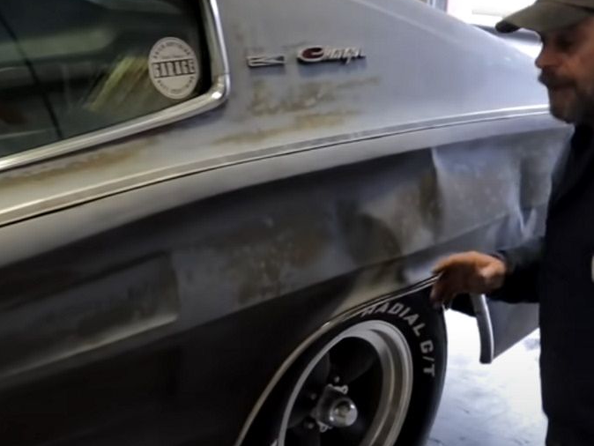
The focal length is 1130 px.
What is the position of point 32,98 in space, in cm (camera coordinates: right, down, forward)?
(-47, -22, 202)

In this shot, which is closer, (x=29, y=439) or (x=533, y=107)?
(x=29, y=439)

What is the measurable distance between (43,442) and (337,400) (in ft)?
2.94

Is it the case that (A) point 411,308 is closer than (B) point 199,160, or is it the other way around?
(B) point 199,160

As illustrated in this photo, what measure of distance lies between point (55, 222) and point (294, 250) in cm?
55

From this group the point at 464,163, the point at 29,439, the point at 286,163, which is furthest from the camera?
the point at 464,163

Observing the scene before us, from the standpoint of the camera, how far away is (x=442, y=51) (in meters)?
2.70

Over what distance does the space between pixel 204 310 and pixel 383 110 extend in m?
0.70

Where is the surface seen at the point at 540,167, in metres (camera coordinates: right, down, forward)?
(0.63, -0.14, 2.88)

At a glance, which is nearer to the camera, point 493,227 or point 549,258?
point 549,258

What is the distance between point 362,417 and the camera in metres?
2.77

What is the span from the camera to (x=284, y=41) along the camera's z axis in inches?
92.3

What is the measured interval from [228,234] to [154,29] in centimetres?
43

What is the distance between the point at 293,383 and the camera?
2.34 metres

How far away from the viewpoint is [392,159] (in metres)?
2.45

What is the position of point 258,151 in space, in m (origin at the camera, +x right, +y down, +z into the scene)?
(-0.07, -0.14, 2.20)

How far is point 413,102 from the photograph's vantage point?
2.58 meters

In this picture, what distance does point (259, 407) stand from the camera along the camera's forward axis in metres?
2.27

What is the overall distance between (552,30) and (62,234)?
0.85 metres

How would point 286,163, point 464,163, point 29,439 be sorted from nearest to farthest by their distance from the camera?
point 29,439 → point 286,163 → point 464,163

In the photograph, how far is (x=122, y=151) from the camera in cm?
204

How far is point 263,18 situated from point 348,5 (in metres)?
0.27

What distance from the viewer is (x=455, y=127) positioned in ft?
8.64
